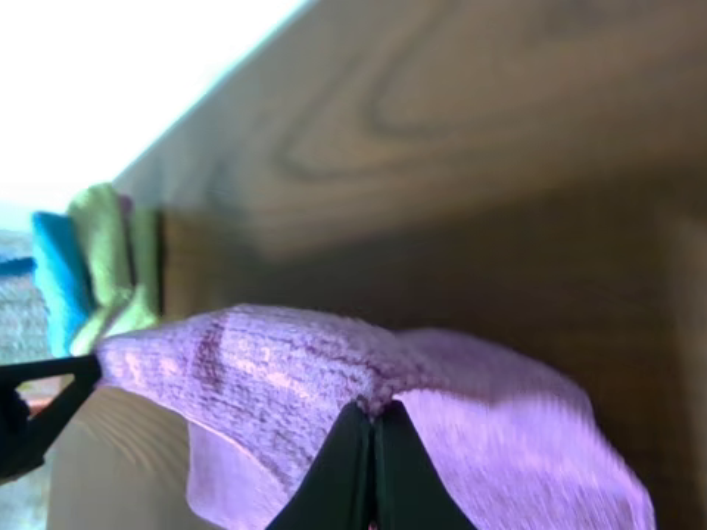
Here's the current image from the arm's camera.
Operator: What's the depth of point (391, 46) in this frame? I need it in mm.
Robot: Somewhere near 250 millimetres.
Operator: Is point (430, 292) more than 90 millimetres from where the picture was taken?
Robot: yes
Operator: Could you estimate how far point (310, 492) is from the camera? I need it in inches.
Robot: That's 2.4 inches.
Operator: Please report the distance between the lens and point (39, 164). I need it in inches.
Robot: 29.9 inches.
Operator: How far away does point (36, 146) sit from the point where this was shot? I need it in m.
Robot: It's 0.695 metres away.
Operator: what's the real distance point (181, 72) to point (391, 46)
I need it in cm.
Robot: Straight line: 28.7 centimetres.
